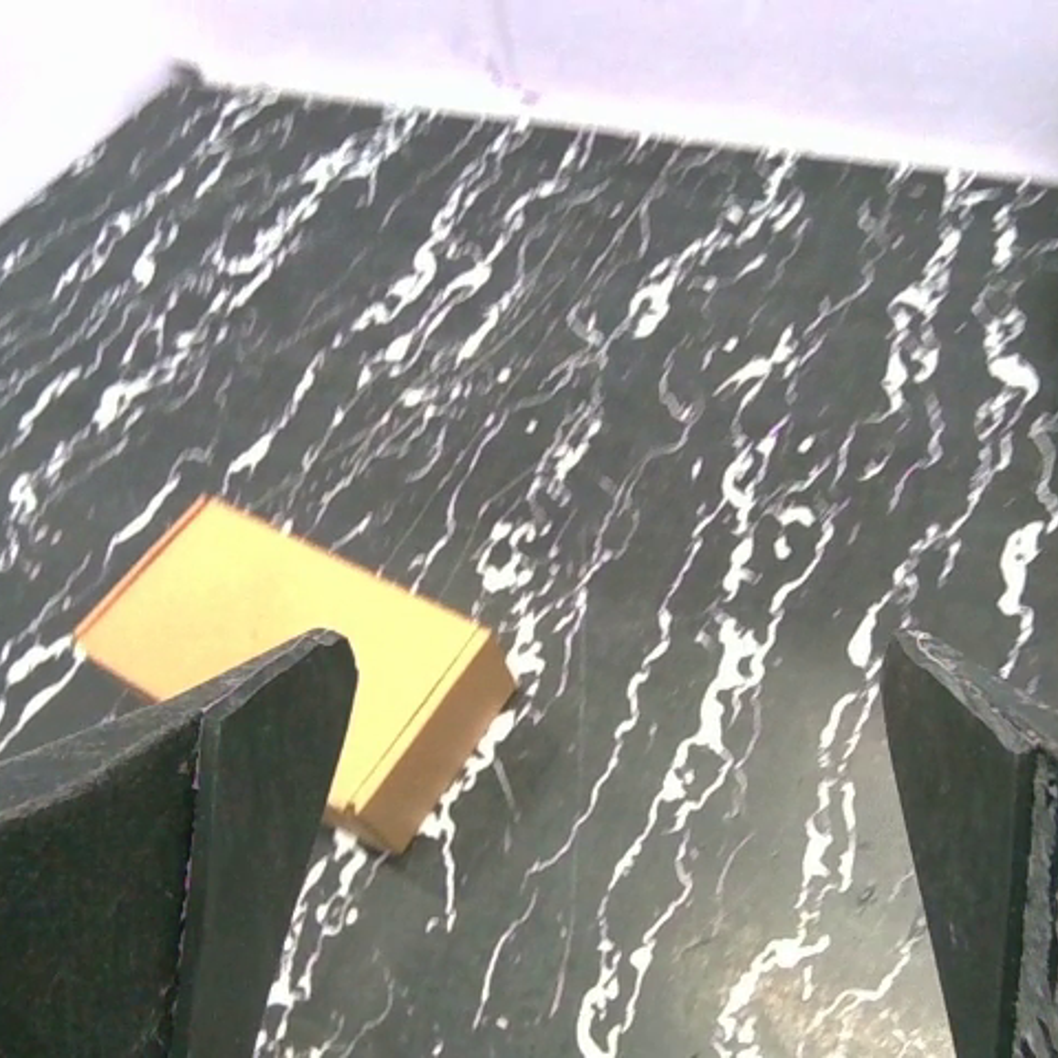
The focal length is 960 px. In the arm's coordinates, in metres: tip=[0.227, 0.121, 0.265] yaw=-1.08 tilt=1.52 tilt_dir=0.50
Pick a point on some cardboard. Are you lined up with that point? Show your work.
Cardboard: at (234, 585)
Where the gripper would land, going straight down: (750, 1001)
Gap right in the picture ≈ -0.222 m
Gap up in the picture ≈ 0.176 m
Picture right, in the arm's axes = (cos(yaw), sin(yaw)) = (cos(-1.08), sin(-1.08)) = (0.471, -0.882)
Picture up, in the arm's axes = (-sin(yaw), cos(yaw)) = (0.882, 0.471)
Move = gap right * picture right + gap up * picture up = -0.222 * (0.471, -0.882) + 0.176 * (0.882, 0.471) = (0.051, 0.279) m
New position = tip + move = (0.227, 0.121) + (0.051, 0.279) = (0.278, 0.400) m
Distance to move = sqrt(0.051^2 + 0.279^2) = 0.284 m
Lined up (within 0.02 m)? 0.284 >= 0.02, so no
